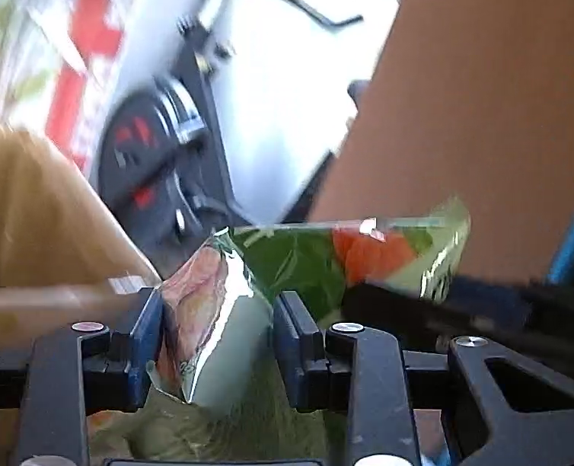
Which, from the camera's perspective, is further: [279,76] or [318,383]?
[279,76]

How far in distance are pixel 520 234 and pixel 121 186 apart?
4.163 feet

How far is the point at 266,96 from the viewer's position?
5.139ft

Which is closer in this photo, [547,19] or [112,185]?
[547,19]

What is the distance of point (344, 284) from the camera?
0.636 feet

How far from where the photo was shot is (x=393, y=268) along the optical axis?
19.7cm

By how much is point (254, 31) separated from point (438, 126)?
3.319ft

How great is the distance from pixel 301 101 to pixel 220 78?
0.242 m

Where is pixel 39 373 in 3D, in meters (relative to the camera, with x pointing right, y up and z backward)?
(-0.038, -0.023, -0.082)

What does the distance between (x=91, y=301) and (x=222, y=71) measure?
3.961ft

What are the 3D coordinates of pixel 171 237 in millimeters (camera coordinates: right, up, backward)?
(-303, -13, -1485)

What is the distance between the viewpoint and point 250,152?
1.608m

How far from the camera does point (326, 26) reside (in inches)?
55.11

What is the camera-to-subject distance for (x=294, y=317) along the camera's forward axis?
0.403ft

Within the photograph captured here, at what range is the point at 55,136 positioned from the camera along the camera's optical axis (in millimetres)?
709

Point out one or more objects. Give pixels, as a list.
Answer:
- green snack bag (302, 270)

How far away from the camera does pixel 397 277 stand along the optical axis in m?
0.197

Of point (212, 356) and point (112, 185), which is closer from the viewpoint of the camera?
point (212, 356)
